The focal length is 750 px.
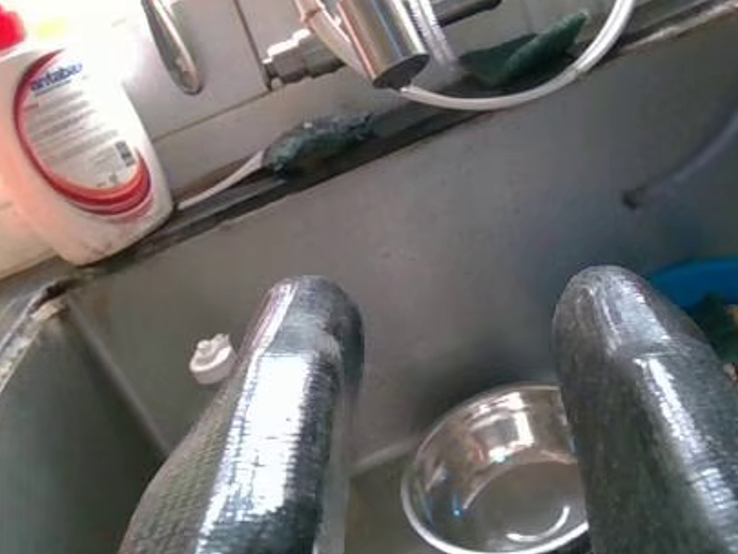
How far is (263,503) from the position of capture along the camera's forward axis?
59 millimetres

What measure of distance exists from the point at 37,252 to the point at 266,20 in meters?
0.232

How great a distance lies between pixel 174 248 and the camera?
474mm

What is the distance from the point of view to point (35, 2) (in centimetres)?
50.8

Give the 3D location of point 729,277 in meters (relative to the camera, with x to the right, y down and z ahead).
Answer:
(0.247, 0.001, 0.487)

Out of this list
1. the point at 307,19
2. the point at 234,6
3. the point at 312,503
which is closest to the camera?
the point at 312,503

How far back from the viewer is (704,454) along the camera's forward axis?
6.1 cm

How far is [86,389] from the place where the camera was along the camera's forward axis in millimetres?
455

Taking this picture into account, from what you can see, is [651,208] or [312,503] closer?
[312,503]

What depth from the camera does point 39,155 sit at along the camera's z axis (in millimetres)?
448

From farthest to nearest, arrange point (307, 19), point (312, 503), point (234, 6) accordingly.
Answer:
point (234, 6) → point (307, 19) → point (312, 503)

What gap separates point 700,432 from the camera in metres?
0.062

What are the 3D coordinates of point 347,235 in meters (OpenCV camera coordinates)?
(-0.014, -0.027, 0.483)

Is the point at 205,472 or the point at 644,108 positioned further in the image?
the point at 644,108

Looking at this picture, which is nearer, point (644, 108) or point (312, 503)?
point (312, 503)

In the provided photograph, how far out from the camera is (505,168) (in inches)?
18.86

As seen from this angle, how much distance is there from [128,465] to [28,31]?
0.896 ft

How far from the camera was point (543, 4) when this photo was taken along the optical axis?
476 mm

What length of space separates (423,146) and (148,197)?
181 millimetres

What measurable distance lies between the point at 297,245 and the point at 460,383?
0.525ft

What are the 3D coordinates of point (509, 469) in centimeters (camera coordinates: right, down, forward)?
(8.9, 12.2, 46.1)

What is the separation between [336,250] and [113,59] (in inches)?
7.77
